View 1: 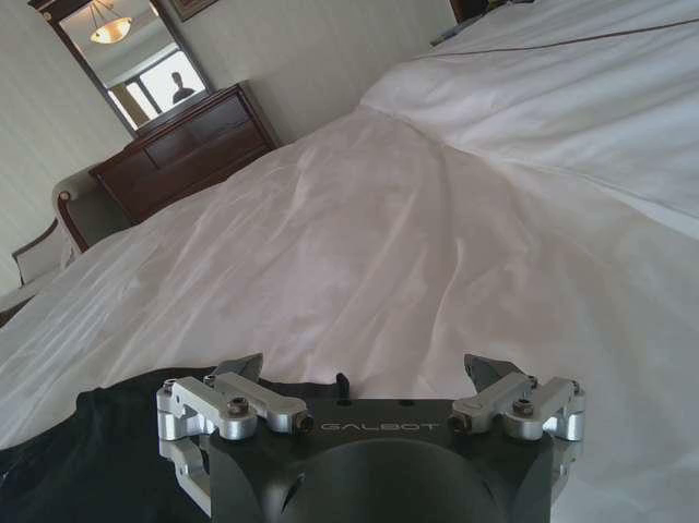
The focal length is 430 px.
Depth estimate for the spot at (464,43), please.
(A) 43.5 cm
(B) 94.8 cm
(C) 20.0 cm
(B) 94.8 cm
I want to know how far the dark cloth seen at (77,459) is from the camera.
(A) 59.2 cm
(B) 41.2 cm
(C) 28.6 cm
(B) 41.2 cm
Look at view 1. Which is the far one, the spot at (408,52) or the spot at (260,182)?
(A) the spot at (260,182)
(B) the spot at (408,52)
(B) the spot at (408,52)
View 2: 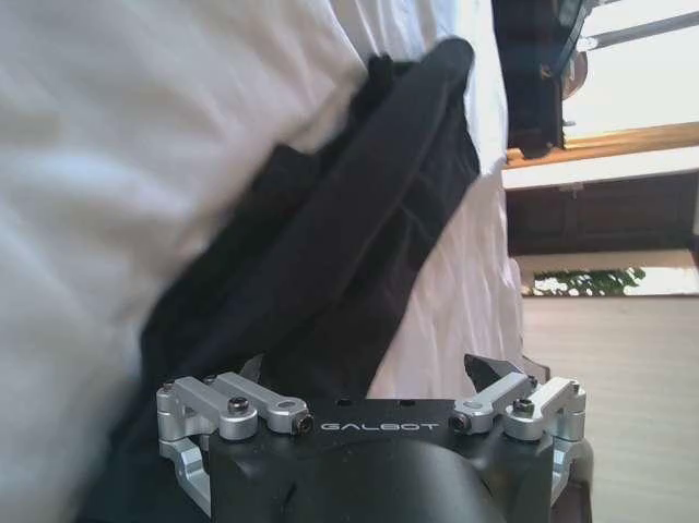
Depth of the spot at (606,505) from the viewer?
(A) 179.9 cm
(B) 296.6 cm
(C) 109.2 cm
(B) 296.6 cm
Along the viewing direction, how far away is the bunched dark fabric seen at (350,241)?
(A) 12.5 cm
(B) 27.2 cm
(B) 27.2 cm
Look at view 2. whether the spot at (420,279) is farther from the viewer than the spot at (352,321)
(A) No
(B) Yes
(B) Yes
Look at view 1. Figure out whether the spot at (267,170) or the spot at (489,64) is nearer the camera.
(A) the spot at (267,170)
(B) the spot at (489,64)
(B) the spot at (489,64)
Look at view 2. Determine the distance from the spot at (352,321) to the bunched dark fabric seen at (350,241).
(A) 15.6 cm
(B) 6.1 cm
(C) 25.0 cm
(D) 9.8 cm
(B) 6.1 cm
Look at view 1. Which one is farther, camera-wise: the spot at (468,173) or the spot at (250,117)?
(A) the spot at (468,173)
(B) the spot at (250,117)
(B) the spot at (250,117)
